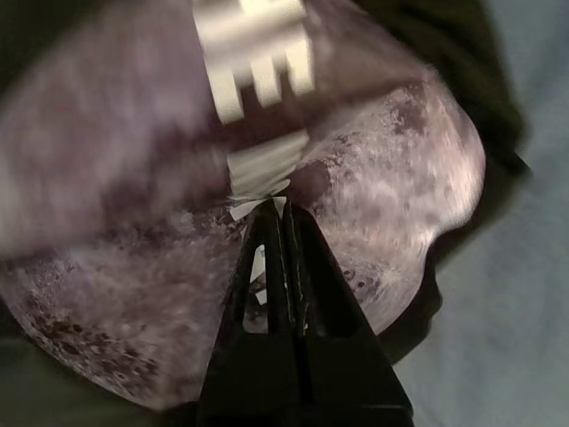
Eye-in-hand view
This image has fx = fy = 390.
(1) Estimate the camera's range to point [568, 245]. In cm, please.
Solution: 15.1 cm.
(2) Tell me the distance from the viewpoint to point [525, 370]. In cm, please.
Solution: 18.0 cm.
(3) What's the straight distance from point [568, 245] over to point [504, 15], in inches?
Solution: 3.4 in.
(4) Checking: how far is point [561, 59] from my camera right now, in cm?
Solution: 12.2 cm.
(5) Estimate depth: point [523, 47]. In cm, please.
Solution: 12.0 cm.
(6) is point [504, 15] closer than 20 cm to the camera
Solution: Yes.
